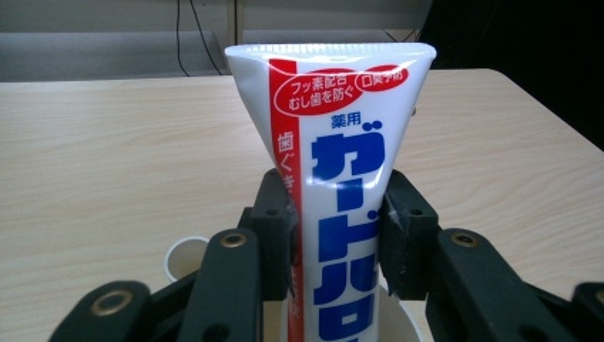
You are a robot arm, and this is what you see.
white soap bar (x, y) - White soap bar not found.
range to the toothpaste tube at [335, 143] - 2.9 inches.
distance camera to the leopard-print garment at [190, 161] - No leopard-print garment in view.
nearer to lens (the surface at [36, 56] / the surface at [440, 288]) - The surface at [440, 288].
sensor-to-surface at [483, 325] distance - 2.0 inches.
